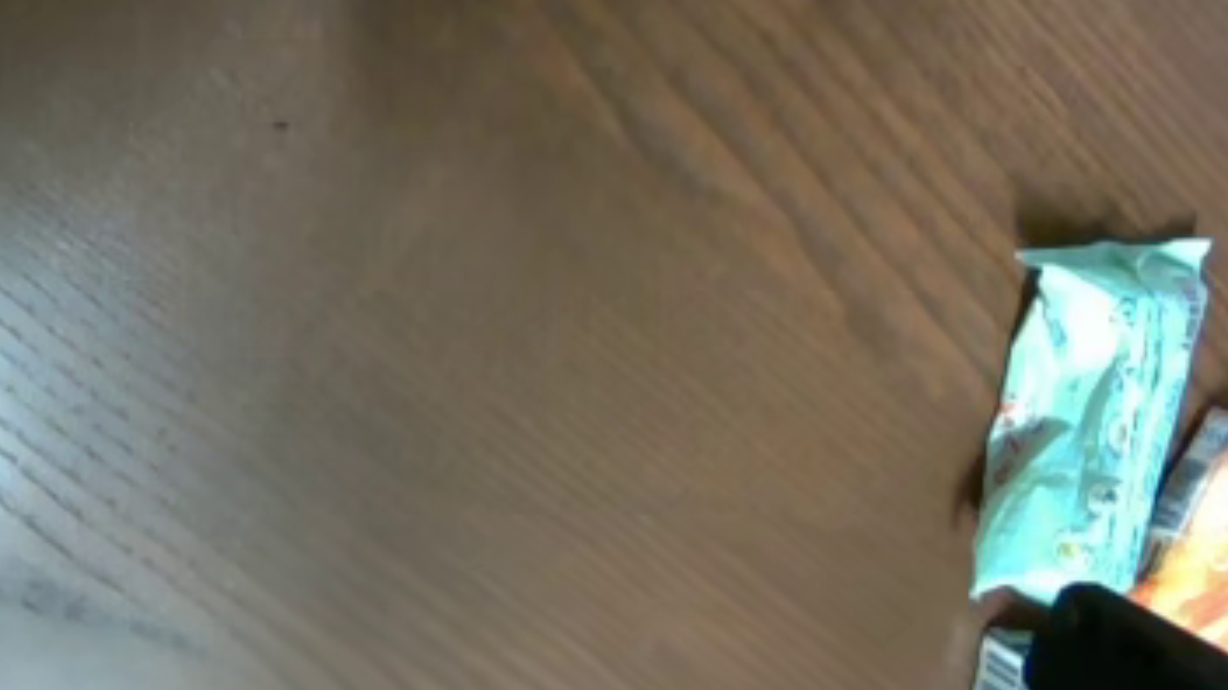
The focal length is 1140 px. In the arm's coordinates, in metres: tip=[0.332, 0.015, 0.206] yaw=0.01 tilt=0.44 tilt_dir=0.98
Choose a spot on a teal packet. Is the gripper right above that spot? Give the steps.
Teal packet: at (1114, 316)
Spot straight below the gripper: (263, 299)
Error right in the image ≈ 0.241 m
Error up in the image ≈ -0.006 m
Image right, in the arm's axes = (cos(yaw), sin(yaw)) = (cos(0.01), sin(0.01)) = (1.000, 0.010)
Image up, in the arm's axes = (-sin(yaw), cos(yaw)) = (-0.010, 1.000)
Move = error right × image right + error up × image up = 0.241 × (1.000, 0.010) + (-0.006) × (-0.010, 1.000) = (0.241, -0.004) m
New position = tip + move = (0.332, 0.015) + (0.241, -0.004) = (0.573, 0.011) m
Distance to move = √(0.241² + (-0.004)²) = 0.241 m
Lined up (within 0.02 m)? 0.241 ≥ 0.02, so no
